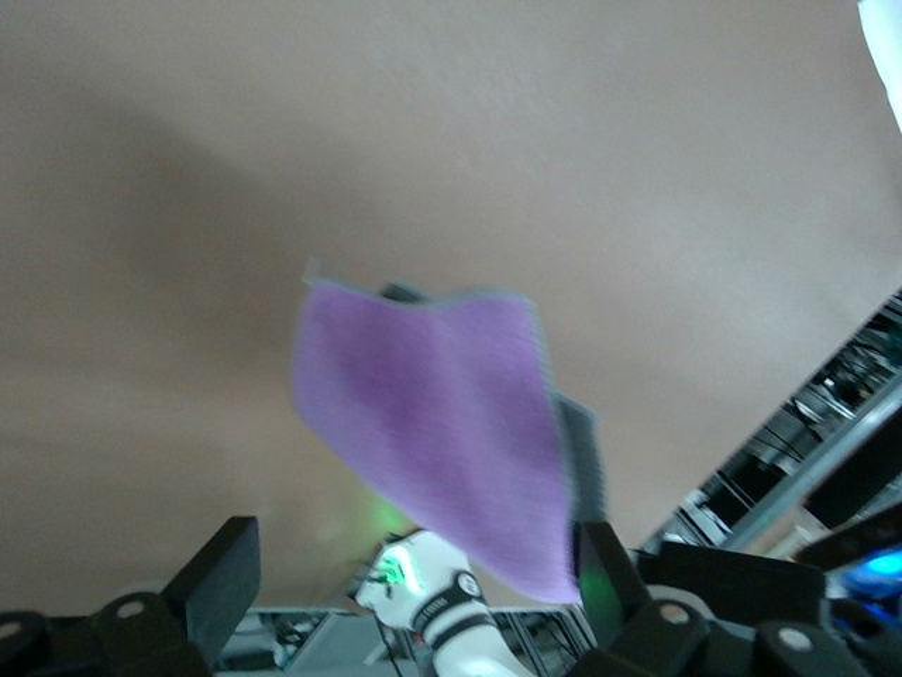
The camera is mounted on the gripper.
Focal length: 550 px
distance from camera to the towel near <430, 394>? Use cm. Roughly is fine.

20 cm

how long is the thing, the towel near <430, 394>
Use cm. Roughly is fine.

15 cm

